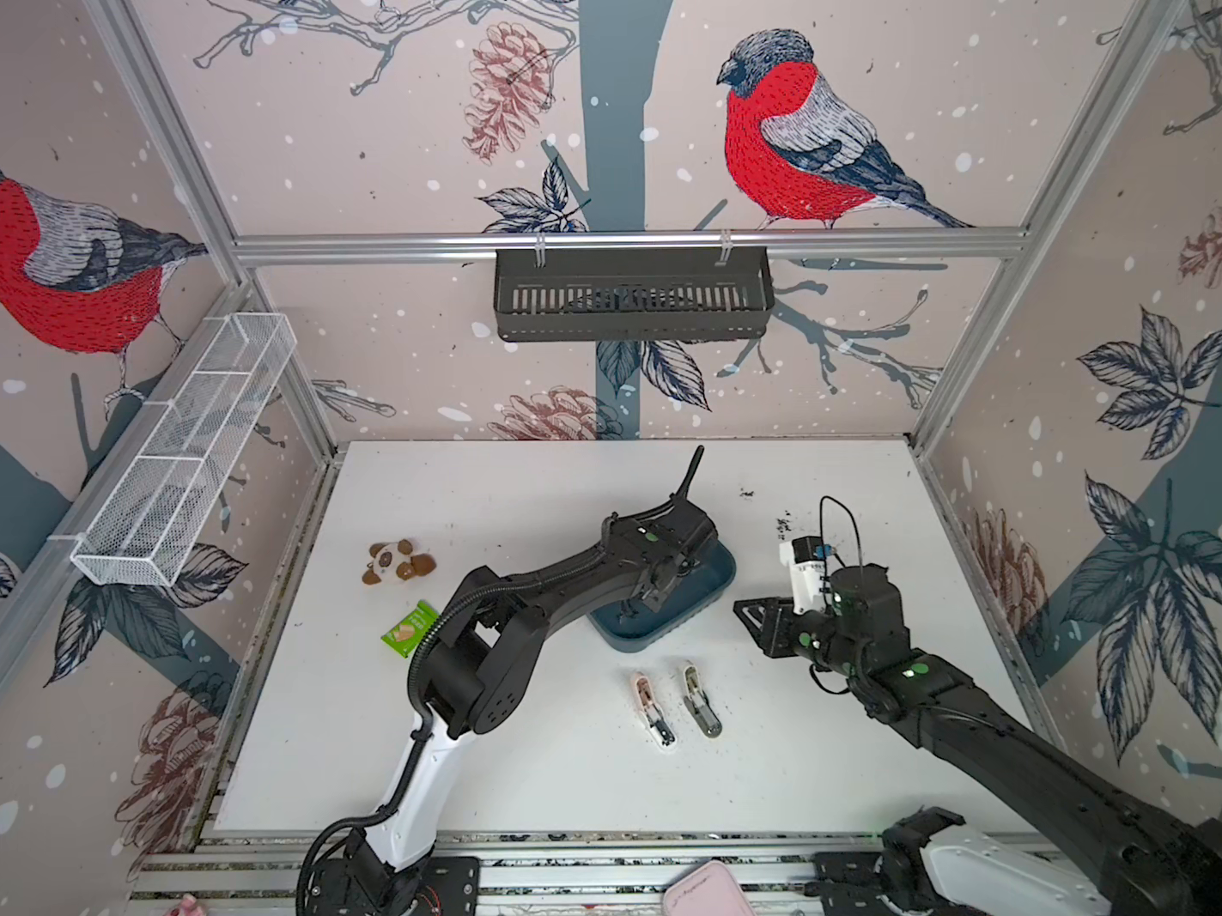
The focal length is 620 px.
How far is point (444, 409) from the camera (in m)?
1.226
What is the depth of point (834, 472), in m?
1.175
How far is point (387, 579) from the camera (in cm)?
101.9
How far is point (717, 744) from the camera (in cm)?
86.0
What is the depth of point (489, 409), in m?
1.224
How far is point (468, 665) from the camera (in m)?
0.559
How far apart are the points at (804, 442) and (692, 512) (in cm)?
58.0
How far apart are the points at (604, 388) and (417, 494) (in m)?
0.404
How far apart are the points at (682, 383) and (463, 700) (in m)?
0.804
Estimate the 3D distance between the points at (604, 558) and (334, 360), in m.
0.738
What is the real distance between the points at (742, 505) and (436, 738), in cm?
73.6
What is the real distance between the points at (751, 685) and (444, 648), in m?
0.526
